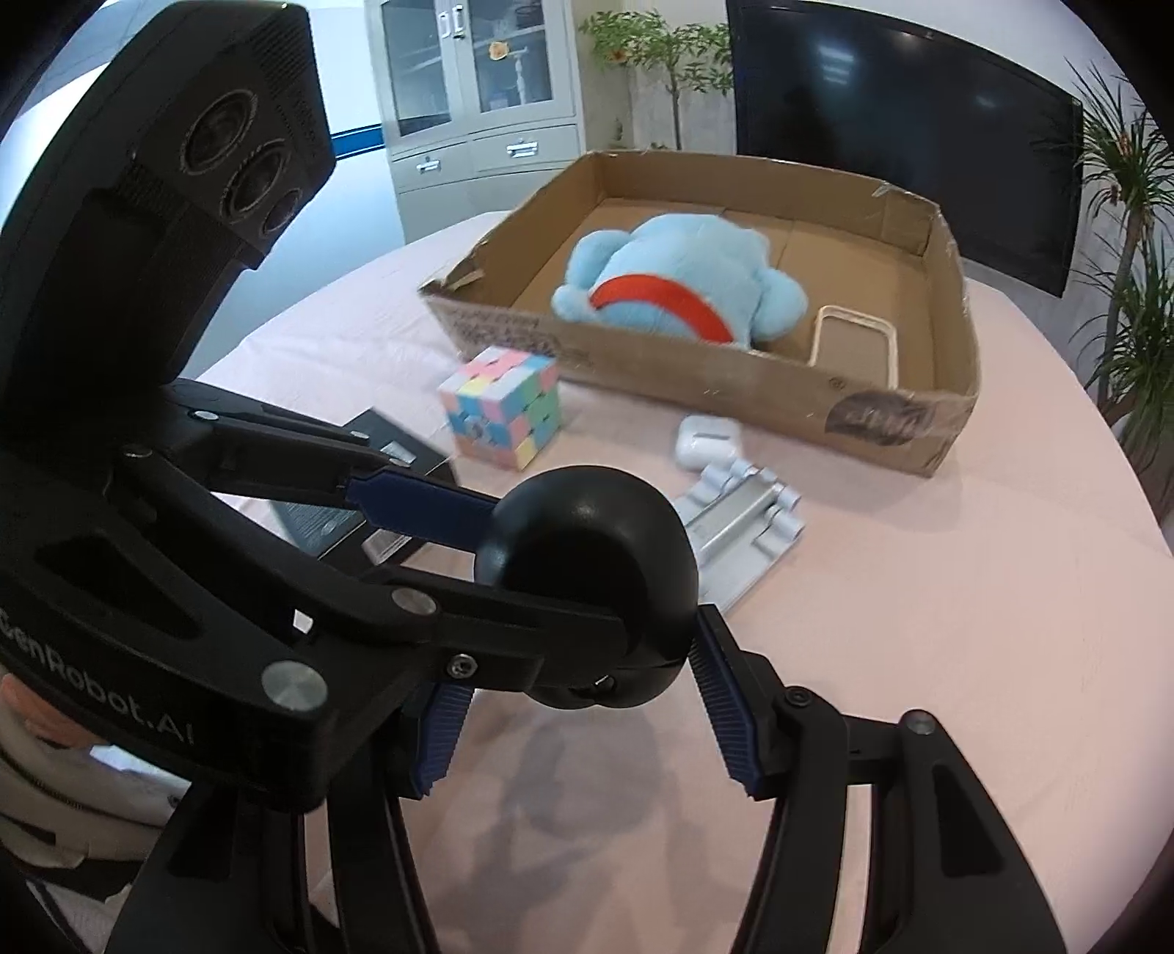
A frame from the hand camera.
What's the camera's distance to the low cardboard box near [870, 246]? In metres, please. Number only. 0.38
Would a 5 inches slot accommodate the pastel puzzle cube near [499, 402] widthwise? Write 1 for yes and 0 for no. 1
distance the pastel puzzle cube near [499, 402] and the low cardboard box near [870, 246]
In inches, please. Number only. 18
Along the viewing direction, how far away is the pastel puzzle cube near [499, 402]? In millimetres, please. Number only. 248
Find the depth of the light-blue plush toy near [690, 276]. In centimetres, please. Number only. 26
